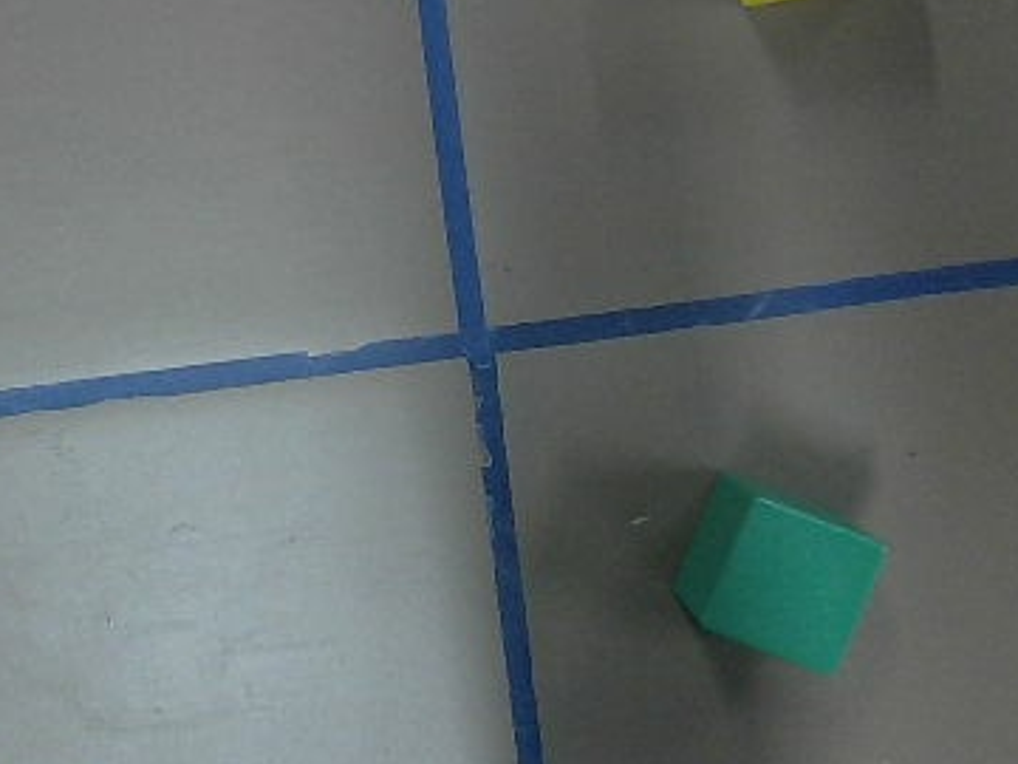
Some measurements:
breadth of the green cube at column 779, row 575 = 6.3 cm
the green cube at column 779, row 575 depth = 44.9 cm
